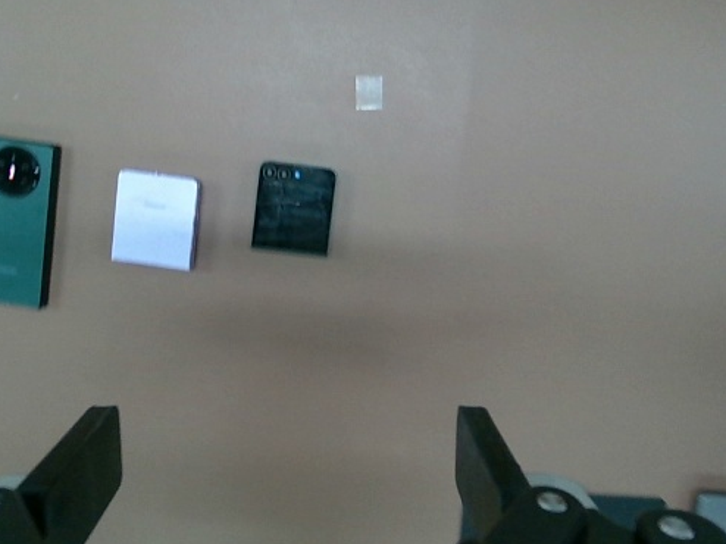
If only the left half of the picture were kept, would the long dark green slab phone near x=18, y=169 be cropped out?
no
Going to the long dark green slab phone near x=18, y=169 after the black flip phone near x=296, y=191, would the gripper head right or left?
left
